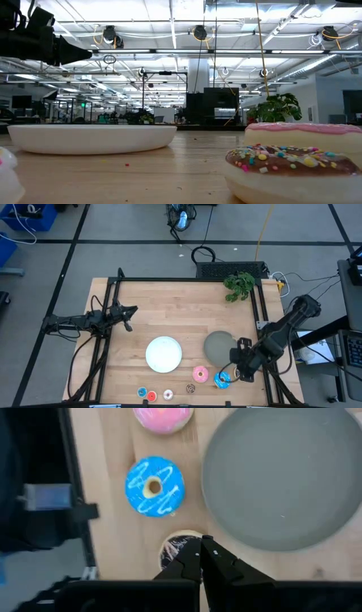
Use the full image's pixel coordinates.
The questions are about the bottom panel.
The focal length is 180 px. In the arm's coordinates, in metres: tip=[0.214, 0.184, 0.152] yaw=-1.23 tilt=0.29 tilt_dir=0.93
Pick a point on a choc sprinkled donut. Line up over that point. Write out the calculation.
Choc sprinkled donut: pixel (173, 549)
Where the gripper would land: (207, 510)
Gap right in the picture ~ -0.044 m
Gap up in the picture ~ -0.051 m
Picture right, in the arm's axes = (cos(yaw), sin(yaw)) = (cos(-1.23), sin(-1.23)) = (0.334, -0.942)
Picture up, in the arm's axes = (-sin(yaw), cos(yaw)) = (0.942, 0.334)
Move = gap right * picture right + gap up * picture up = -0.044 * (0.334, -0.942) + (-0.051) * (0.942, 0.334) = (-0.063, 0.024) m
Target = tip + move = (0.214, 0.184) + (-0.063, 0.024) = (0.151, 0.208) m
Distance to move = sqrt((-0.063)**2 + 0.024**2) = 0.067 m
Lined up already (within 0.02 m)? 0.067 >= 0.02, so no
